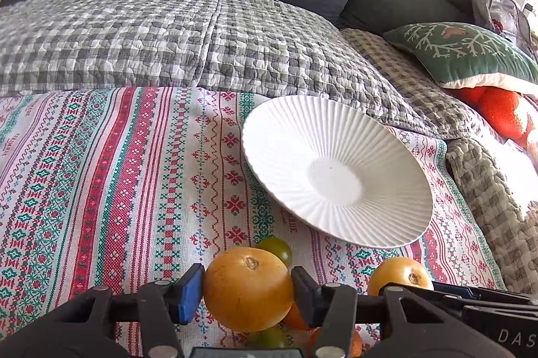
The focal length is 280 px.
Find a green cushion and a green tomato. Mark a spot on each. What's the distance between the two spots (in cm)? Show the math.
Green cushion: at (461, 54), depth ≈ 39.0 cm
Green tomato: at (269, 241), depth ≈ 21.2 cm
Offset across the image ≈ 53.8 cm
Depth offset = 39.0 - 21.2 = 17.8 cm
Distance = √(offset across the image² + depth offset²) = √(53.8² + 17.8²) = 56.7 cm
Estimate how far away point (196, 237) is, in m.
0.219
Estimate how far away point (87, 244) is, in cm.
19.5
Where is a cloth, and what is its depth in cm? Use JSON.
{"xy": [119, 188], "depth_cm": 22.8}
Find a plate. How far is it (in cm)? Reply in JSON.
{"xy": [324, 159], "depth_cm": 30.9}
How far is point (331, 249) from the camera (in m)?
0.243
